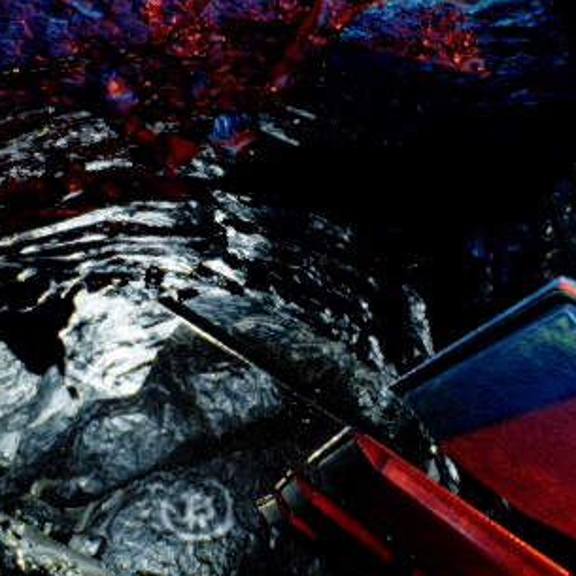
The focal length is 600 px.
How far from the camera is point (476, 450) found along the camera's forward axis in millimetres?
3391

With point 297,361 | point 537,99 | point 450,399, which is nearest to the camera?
point 537,99

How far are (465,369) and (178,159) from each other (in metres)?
1.72

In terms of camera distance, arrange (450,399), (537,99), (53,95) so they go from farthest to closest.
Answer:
(450,399)
(537,99)
(53,95)

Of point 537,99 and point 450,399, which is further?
point 450,399

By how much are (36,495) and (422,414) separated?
14426 millimetres

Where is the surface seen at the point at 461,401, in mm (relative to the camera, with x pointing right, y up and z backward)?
(892, -566, -3181)

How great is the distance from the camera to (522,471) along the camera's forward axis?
10.7 feet

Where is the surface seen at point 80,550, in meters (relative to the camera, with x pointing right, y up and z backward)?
(-4.74, -5.90, -14.29)

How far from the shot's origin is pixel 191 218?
4.64 meters

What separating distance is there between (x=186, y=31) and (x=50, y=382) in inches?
525

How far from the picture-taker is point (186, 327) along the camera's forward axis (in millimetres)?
16305

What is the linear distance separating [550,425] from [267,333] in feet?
37.1

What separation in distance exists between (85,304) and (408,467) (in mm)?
5887

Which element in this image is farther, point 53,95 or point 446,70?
point 446,70

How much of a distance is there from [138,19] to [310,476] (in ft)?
53.2

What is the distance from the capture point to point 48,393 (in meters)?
14.1

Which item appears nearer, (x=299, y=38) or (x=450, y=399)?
(x=299, y=38)

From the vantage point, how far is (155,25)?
6.57ft

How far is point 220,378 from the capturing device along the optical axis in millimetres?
17022

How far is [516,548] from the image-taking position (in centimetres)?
471

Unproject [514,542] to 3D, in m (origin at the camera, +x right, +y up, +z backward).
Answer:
(1.69, -1.88, -4.72)

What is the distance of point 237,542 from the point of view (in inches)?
604
